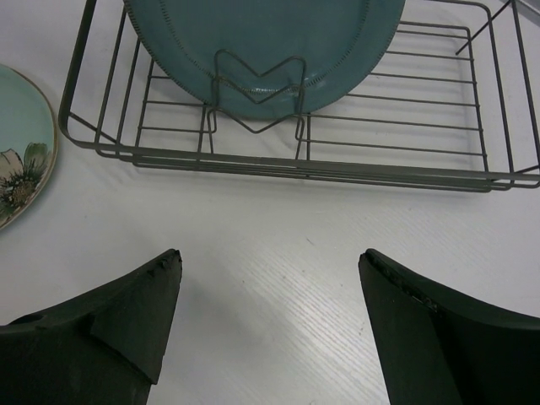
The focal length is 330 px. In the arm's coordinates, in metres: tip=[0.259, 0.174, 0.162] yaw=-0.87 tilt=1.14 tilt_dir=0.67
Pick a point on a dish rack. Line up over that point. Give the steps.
Dish rack: at (413, 128)
Spot straight below the gripper: (261, 282)
Gap right in the picture ≈ 0.171 m
Gap up in the picture ≈ 0.166 m
Picture right, in the arm's axes = (cos(yaw), sin(yaw)) = (cos(-0.87), sin(-0.87)) = (0.645, -0.764)
Picture up, in the arm's axes = (-sin(yaw), cos(yaw)) = (0.764, 0.645)
Move = gap right * picture right + gap up * picture up = 0.171 * (0.645, -0.764) + 0.166 * (0.764, 0.645) = (0.237, -0.024) m
Target = tip + move = (0.259, 0.174) + (0.237, -0.024) = (0.496, 0.150) m
Length of the move = sqrt(0.237^2 + (-0.024)^2) = 0.238 m
Lined up to begin with (within 0.02 m)? 0.238 >= 0.02, so no
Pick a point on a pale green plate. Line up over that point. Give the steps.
Pale green plate: at (29, 139)
Spot straight below the gripper: (261, 282)
Gap right in the picture ≈ -0.236 m
Gap up in the picture ≈ 0.141 m
Picture right, in the arm's axes = (cos(yaw), sin(yaw)) = (cos(-0.87), sin(-0.87)) = (0.645, -0.764)
Picture up, in the arm's axes = (-sin(yaw), cos(yaw)) = (0.764, 0.645)
Move = gap right * picture right + gap up * picture up = -0.236 * (0.645, -0.764) + 0.141 * (0.764, 0.645) = (-0.044, 0.271) m
Target = tip + move = (0.259, 0.174) + (-0.044, 0.271) = (0.215, 0.445) m
Length of the move = sqrt((-0.044)^2 + 0.271^2) = 0.275 m
Lined up to begin with (within 0.02 m)? 0.275 >= 0.02, so no
